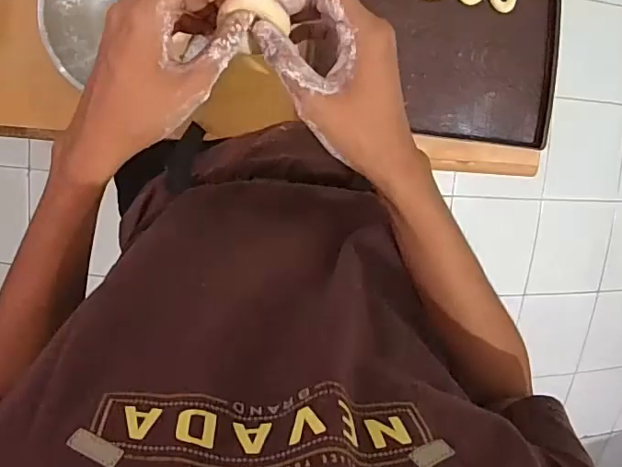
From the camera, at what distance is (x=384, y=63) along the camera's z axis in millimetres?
342

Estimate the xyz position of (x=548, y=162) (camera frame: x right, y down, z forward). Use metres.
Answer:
(0.706, -0.177, 1.561)

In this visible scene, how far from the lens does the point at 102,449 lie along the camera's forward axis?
0.727 ft

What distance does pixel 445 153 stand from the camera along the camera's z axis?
0.787m

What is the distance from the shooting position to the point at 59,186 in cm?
33.7

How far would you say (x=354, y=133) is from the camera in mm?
348

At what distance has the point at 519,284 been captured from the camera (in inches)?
64.90

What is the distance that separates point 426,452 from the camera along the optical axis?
24.7 centimetres

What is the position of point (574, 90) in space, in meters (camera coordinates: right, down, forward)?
(0.789, -0.373, 1.498)

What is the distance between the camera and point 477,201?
1572mm

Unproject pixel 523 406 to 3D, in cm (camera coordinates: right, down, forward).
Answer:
(16.5, 13.4, 39.7)

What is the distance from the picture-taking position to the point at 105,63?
31.2cm
